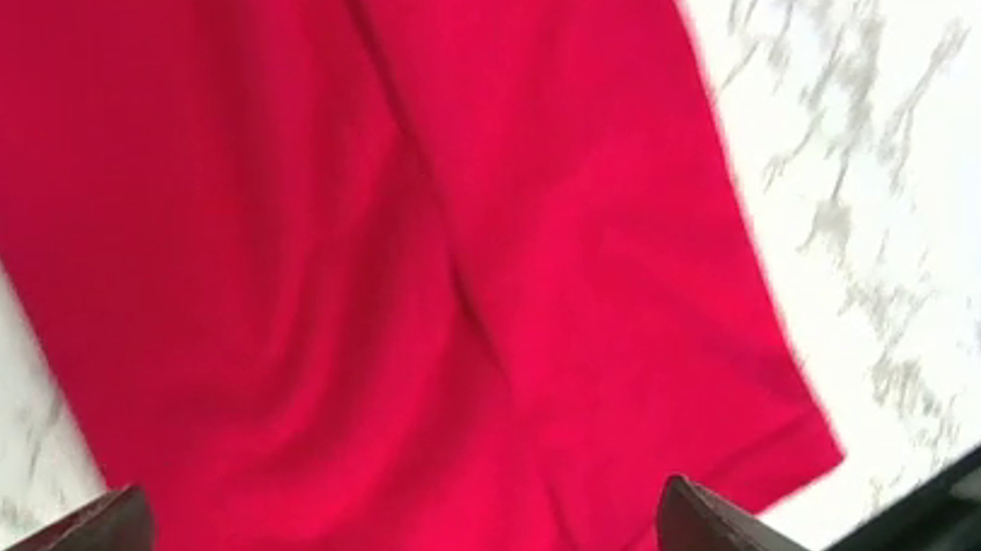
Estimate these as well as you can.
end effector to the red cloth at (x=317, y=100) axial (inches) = 5.2
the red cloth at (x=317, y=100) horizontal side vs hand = left
